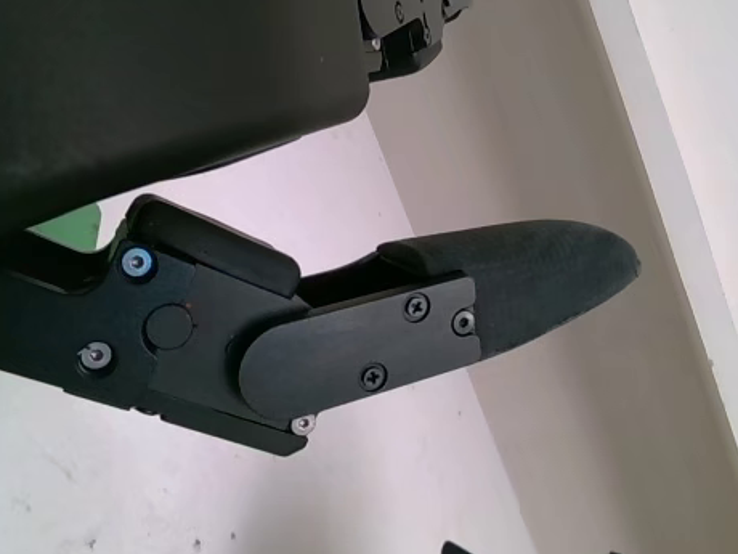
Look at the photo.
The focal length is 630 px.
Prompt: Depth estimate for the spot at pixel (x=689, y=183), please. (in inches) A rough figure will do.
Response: I'd estimate 19 in.

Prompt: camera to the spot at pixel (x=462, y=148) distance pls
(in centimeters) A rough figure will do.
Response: Looks like 55 cm.

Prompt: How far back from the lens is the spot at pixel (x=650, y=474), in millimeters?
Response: The camera is 618 mm from the spot at pixel (x=650, y=474).

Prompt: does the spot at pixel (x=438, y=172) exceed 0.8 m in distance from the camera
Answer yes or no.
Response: No.

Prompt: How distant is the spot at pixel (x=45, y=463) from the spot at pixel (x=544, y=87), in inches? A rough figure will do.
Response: ~18 in

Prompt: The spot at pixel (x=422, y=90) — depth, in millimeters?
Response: Looks like 546 mm.

